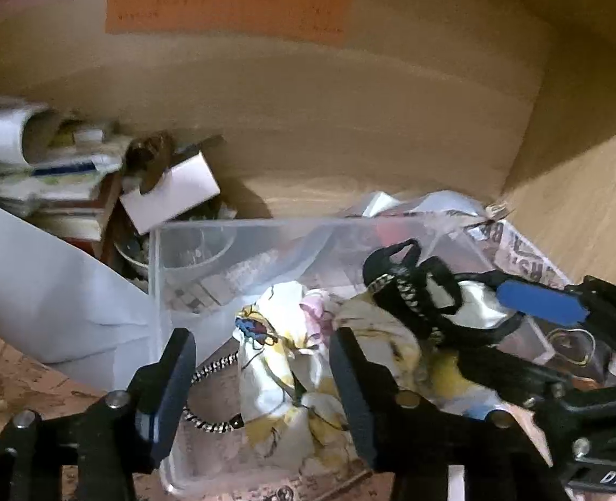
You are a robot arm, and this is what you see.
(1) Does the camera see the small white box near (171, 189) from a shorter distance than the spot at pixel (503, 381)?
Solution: no
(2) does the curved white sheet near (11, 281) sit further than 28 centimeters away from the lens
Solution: no
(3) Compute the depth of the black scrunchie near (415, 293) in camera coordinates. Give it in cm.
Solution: Maybe 18.0 centimeters.
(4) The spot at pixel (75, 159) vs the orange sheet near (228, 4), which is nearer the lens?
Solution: The nearer one is the spot at pixel (75, 159).
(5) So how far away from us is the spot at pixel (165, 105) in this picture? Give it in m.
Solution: Somewhere near 0.248 meters.
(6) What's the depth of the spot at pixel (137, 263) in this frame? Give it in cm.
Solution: Its depth is about 22.2 centimeters.
